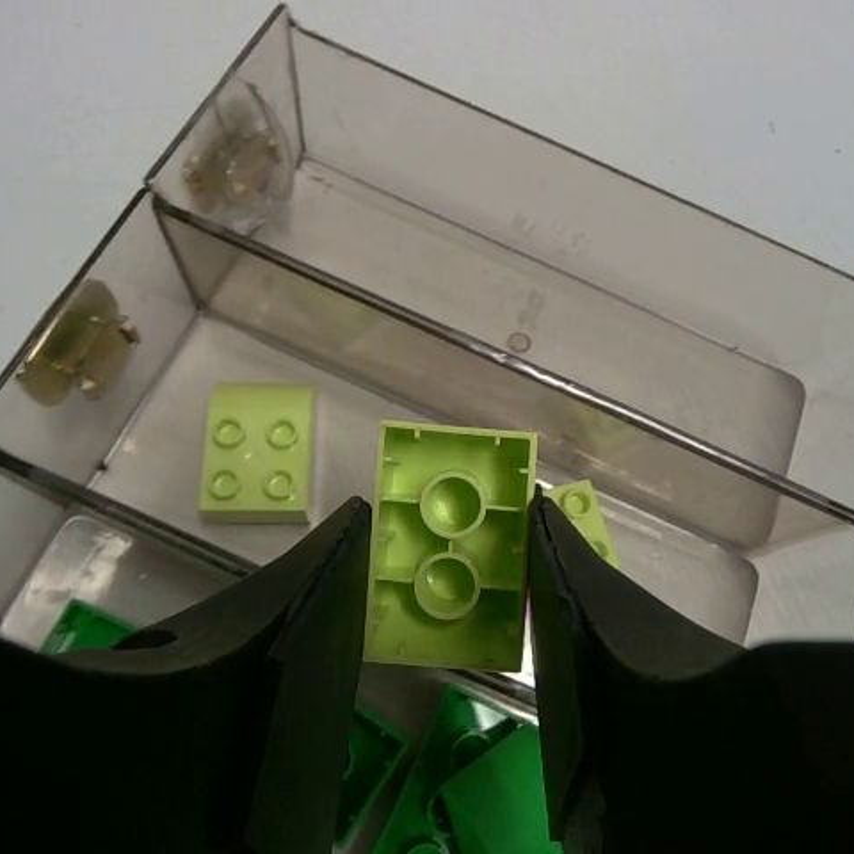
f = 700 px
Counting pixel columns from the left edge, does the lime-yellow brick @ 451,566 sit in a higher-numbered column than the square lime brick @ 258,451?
yes

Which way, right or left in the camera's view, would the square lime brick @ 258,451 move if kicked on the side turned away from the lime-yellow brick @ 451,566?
right

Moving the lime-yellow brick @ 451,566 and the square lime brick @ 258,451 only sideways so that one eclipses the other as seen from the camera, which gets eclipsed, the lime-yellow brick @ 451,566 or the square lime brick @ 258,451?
the square lime brick

